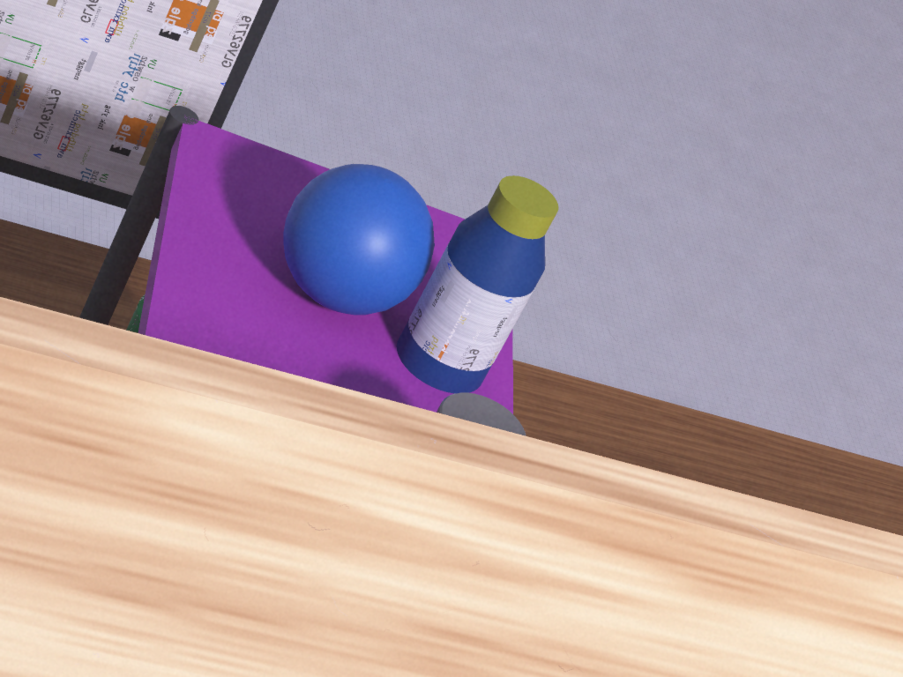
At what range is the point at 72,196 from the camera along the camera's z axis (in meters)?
2.980

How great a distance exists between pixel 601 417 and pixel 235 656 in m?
1.119

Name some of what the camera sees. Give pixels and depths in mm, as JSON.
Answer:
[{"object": "bottle", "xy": [479, 288], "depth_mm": 1260}]

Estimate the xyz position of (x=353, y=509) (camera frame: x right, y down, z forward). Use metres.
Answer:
(-0.028, 0.048, 0.775)

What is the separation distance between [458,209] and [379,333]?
1.986 meters

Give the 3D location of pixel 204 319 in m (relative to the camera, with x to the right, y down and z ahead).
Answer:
(-0.114, -0.009, 1.260)

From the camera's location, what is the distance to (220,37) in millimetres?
1582

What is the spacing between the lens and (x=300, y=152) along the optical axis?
3.241 metres

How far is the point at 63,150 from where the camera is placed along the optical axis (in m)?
1.622

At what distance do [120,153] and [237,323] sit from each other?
38.5 centimetres

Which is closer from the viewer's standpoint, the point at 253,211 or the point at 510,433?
the point at 510,433

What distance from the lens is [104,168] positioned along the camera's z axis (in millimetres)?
1633

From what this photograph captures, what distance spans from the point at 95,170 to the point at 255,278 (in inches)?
14.12

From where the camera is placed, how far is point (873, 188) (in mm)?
3781

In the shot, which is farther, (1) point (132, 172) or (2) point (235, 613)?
(1) point (132, 172)

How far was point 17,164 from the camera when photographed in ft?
5.336

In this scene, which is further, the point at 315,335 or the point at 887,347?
the point at 887,347

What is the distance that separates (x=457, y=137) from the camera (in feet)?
11.211
